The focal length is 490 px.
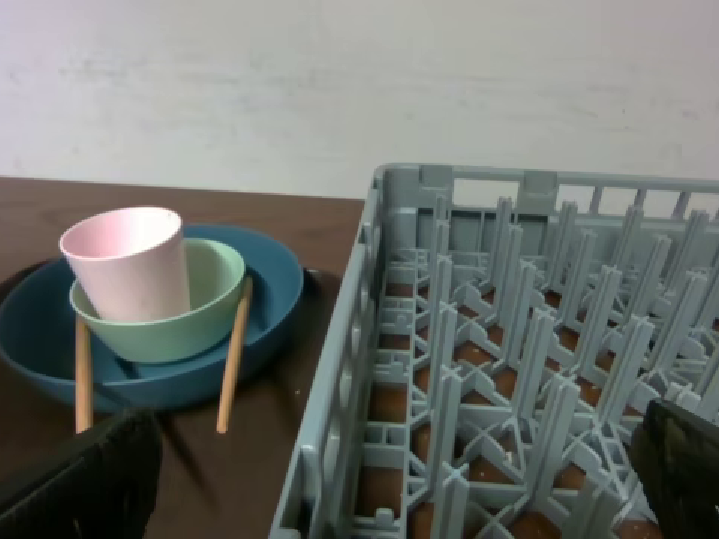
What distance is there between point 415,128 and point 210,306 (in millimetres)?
356

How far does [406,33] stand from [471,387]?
1.323 feet

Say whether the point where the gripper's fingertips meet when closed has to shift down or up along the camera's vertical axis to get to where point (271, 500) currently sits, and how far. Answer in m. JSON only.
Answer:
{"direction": "down", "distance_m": 0.091}

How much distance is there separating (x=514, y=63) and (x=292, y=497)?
51.3 cm

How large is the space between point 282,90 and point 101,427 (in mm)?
561

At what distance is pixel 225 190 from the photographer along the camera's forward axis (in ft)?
2.182

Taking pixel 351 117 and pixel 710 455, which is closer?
pixel 710 455

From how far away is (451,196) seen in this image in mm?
453

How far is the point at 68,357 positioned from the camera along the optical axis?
0.361 metres

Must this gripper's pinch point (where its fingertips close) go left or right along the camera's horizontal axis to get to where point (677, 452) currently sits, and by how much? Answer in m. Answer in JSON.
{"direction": "right", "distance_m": 0.049}

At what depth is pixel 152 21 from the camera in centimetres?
57.7

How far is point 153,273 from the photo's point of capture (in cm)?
31.8

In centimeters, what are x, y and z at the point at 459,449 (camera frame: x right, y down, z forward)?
(5.9, 10.7, 28.3)

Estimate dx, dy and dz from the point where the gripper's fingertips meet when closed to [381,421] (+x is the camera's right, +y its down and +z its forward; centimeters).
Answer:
(0.8, 6.2, 21.3)

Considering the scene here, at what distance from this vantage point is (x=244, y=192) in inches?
25.96

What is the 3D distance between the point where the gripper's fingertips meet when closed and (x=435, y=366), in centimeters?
19.6

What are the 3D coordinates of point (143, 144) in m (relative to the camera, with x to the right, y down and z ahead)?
(-0.283, -0.164, 0.653)

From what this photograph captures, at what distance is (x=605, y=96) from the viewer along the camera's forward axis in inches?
20.76

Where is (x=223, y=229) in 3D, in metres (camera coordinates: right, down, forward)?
(-0.120, -0.035, 0.441)

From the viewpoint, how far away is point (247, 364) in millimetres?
323

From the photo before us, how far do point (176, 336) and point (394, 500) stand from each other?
0.176 metres

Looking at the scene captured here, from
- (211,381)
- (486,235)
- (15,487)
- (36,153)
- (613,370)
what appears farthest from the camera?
(36,153)

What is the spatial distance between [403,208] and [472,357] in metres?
0.168

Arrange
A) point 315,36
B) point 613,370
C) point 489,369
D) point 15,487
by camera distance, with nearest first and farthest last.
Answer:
point 15,487 → point 613,370 → point 489,369 → point 315,36

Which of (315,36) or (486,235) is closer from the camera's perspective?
(486,235)

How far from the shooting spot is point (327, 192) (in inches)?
25.22

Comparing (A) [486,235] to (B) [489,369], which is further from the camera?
(A) [486,235]
